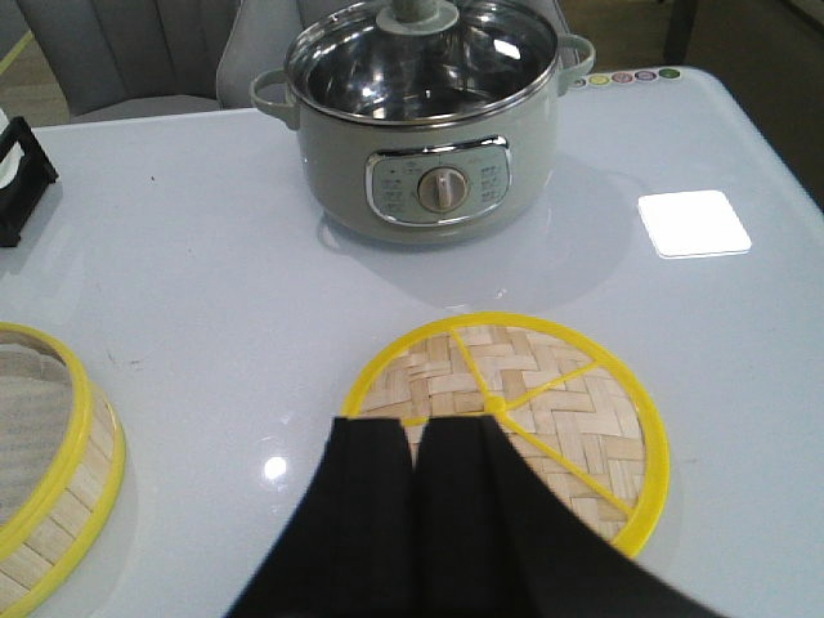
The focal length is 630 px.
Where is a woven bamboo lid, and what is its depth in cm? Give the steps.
Location: (571, 406)
Edges: (390, 345), (667, 473)
Apparent size = sqrt((667 - 390)**2 + (473 - 345)**2) = 305 px
Real size ~ 21.0 cm
Distance from the camera = focal length * real size / apparent size = 630 * 21.0 / 305 = 43.4 cm
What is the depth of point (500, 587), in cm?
7.7
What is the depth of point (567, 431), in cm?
41.3
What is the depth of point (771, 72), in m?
1.278
